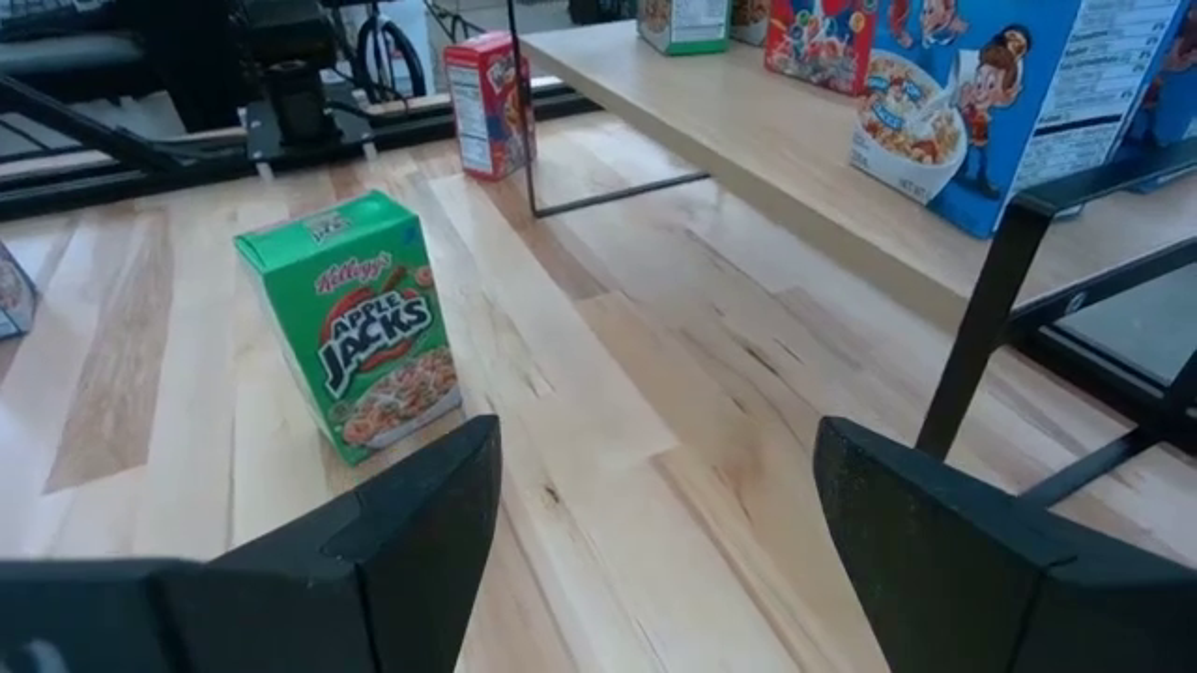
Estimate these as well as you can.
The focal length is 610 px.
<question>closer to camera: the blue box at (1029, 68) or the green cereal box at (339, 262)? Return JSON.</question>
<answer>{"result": "blue box"}</answer>
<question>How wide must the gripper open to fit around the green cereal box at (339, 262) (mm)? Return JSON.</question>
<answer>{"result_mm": 72}</answer>
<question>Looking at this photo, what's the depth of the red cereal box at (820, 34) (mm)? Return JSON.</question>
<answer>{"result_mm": 316}</answer>
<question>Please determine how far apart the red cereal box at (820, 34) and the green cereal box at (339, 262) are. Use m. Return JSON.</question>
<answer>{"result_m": 0.268}</answer>
